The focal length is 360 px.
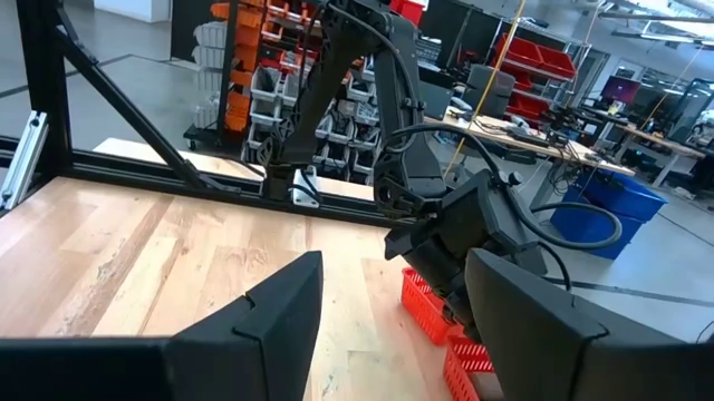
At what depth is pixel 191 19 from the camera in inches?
145.62

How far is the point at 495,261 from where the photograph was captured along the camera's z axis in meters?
0.09

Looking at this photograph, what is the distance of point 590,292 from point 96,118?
12.183 ft

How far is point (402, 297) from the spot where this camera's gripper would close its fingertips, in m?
0.46

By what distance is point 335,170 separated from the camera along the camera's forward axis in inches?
93.66

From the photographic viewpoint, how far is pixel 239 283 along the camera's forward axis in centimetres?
49.5

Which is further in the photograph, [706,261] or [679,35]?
[679,35]

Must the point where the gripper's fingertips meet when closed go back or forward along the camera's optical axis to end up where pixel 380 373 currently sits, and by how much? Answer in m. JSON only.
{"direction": "forward", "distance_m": 0.321}

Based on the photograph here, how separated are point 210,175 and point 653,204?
328.9 cm

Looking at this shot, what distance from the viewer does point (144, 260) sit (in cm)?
48.3

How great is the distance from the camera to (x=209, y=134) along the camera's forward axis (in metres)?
2.65

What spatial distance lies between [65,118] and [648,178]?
636.8 centimetres

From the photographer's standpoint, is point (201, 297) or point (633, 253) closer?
point (201, 297)

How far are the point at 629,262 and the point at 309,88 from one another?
3.61 m

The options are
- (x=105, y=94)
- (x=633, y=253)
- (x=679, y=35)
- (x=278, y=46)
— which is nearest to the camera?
(x=105, y=94)

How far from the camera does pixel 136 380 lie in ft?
0.12

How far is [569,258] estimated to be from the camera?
9.373 feet

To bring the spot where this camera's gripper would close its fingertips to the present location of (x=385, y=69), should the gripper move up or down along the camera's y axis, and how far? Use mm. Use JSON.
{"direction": "up", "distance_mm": 165}

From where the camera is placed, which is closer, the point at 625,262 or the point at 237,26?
the point at 237,26

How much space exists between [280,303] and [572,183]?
3.63 m

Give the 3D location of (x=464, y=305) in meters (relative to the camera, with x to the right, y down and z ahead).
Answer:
(0.105, 0.102, 0.354)

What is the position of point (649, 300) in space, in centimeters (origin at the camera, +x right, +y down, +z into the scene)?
(214.4, 72.3, 261.8)

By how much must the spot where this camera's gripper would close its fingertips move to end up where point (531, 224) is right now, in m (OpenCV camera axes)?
(0.139, 0.001, 0.200)

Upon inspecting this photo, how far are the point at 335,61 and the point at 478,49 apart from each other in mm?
4858

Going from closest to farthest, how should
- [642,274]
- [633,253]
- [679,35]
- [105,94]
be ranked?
[105,94] → [642,274] → [633,253] → [679,35]

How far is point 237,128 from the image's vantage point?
2608 millimetres

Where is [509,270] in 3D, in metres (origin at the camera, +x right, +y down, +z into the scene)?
(0.037, 0.017, 0.088)
